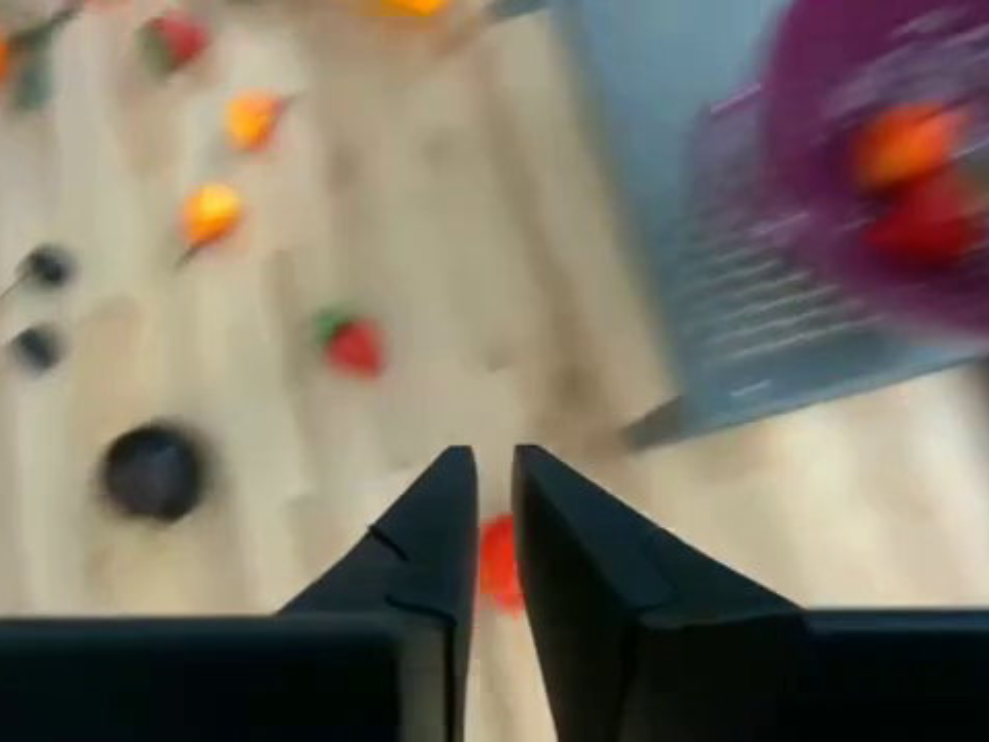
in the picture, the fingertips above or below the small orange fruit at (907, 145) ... below
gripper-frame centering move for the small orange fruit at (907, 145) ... right 16cm, up 5cm
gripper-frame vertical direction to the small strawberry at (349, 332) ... down
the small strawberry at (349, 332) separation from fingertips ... 30cm
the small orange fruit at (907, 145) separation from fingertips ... 23cm
